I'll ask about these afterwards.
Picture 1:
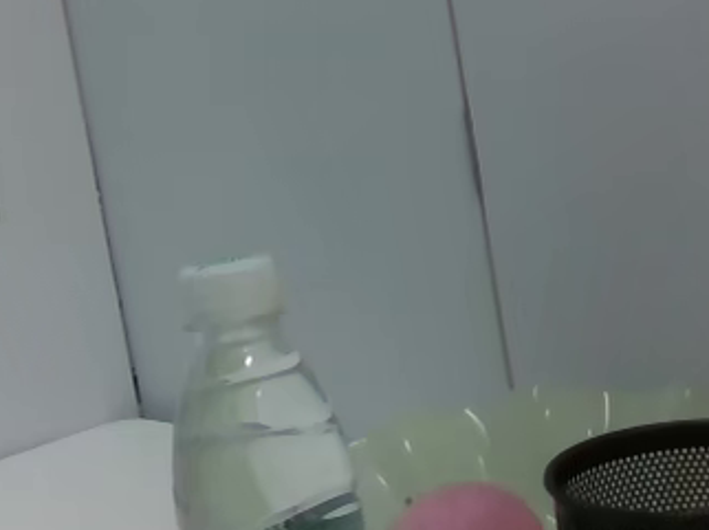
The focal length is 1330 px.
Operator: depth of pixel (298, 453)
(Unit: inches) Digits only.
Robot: 16.5
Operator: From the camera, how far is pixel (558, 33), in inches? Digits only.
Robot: 25.0
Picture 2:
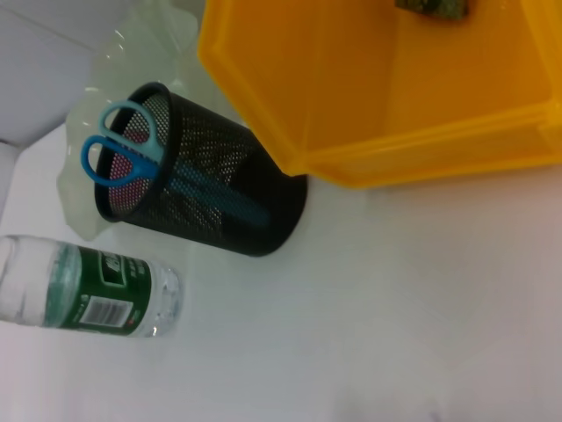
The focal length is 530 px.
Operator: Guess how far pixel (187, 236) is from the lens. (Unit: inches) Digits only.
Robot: 12.6
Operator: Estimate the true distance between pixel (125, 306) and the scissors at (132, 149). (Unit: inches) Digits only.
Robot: 4.5
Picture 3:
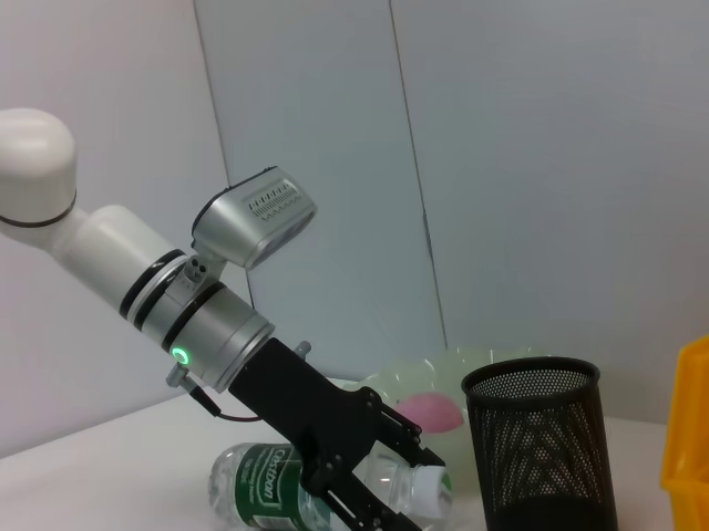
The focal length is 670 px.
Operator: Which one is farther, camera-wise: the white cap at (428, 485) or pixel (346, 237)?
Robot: pixel (346, 237)
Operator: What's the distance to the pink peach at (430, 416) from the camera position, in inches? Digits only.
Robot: 20.8
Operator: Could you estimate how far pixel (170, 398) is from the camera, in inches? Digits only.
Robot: 37.3
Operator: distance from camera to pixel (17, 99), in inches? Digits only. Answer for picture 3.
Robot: 32.7
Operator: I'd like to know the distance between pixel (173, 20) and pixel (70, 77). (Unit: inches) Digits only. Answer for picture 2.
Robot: 9.2
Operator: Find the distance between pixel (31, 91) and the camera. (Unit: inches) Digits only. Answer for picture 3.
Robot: 33.1
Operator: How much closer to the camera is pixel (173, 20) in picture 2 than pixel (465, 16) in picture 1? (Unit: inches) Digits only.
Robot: 8.8
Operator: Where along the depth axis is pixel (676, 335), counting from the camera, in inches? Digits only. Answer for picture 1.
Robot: 24.6
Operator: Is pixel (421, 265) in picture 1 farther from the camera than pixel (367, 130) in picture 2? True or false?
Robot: true
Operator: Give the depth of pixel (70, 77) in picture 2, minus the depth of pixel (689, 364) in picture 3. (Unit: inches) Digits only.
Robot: 10.8
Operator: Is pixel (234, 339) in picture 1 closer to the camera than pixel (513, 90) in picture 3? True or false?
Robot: true
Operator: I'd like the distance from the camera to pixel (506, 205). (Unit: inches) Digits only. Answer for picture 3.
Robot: 24.8
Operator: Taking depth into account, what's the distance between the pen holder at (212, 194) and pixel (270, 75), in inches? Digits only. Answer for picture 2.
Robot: 3.2
